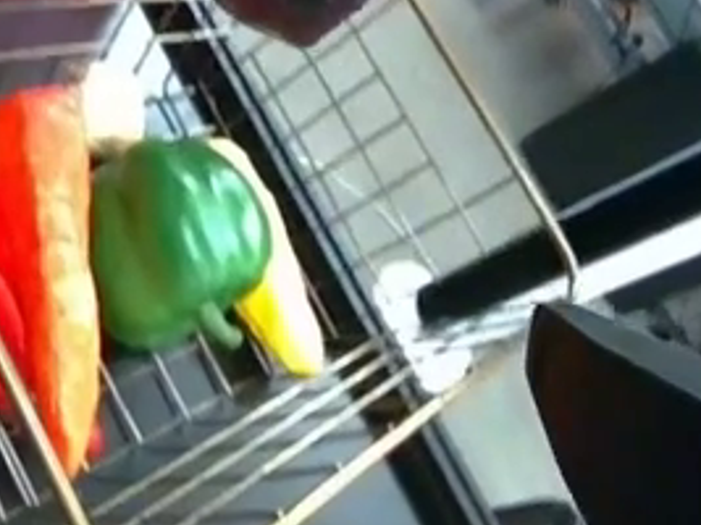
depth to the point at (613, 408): 0.098m
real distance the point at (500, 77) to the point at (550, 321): 2.836m
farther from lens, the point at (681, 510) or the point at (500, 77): the point at (500, 77)
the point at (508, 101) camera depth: 2.813m
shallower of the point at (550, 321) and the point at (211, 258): the point at (550, 321)
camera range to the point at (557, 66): 3.193m
